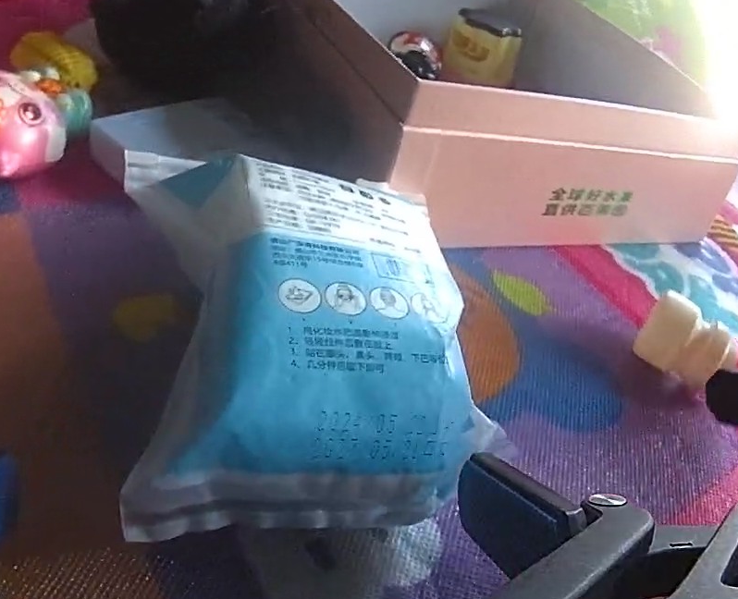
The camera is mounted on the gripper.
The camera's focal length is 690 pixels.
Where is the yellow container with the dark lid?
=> It is inside the open pink box.
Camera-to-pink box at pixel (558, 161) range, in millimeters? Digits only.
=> 255
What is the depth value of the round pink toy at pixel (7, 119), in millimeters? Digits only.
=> 215
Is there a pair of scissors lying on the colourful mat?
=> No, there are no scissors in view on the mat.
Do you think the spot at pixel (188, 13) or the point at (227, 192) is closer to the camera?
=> point at (227, 192)
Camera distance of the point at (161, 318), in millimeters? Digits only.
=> 199
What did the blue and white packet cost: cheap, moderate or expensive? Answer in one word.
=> Unknown
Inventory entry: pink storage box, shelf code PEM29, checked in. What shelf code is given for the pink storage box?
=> The shelf code is PEM29.
